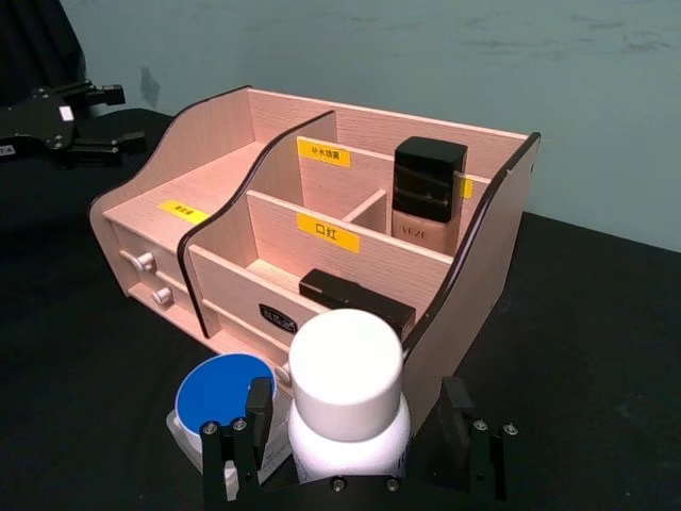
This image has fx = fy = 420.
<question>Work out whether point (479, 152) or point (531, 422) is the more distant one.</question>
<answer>Point (479, 152)</answer>
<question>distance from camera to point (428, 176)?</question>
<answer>0.240 m</answer>
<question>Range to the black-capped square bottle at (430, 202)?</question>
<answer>0.249 m</answer>
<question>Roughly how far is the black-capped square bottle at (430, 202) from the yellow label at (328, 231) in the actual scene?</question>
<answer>0.066 m</answer>
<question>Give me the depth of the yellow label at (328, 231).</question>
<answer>0.267 m</answer>
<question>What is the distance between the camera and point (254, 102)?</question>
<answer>0.411 m</answer>
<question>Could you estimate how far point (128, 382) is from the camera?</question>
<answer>0.298 m</answer>
